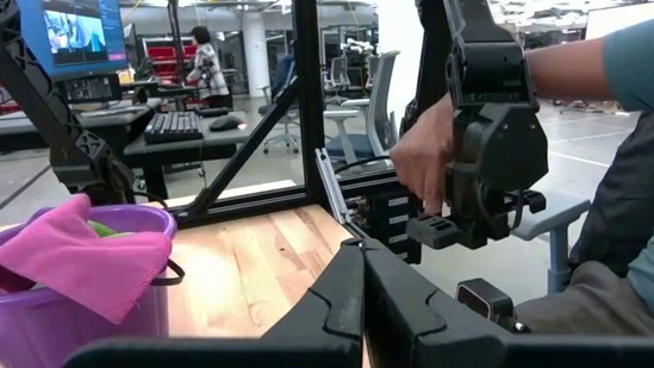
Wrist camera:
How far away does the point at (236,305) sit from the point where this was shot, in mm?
379 millimetres.
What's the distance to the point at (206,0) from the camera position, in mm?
3599 millimetres.
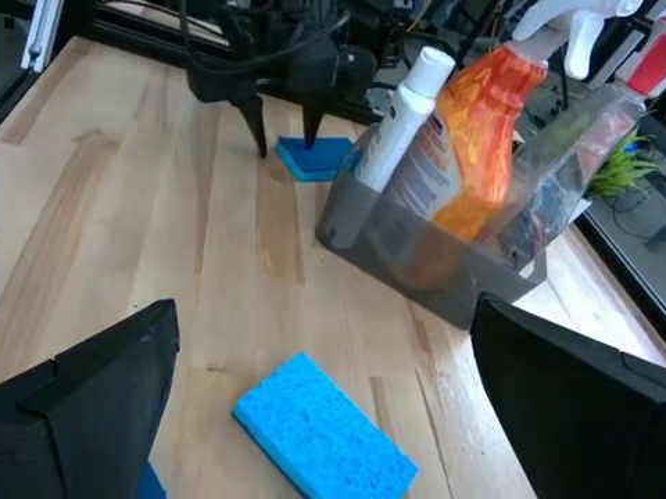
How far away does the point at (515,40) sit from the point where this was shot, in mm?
334 millimetres.
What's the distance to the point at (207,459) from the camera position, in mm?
249 millimetres.
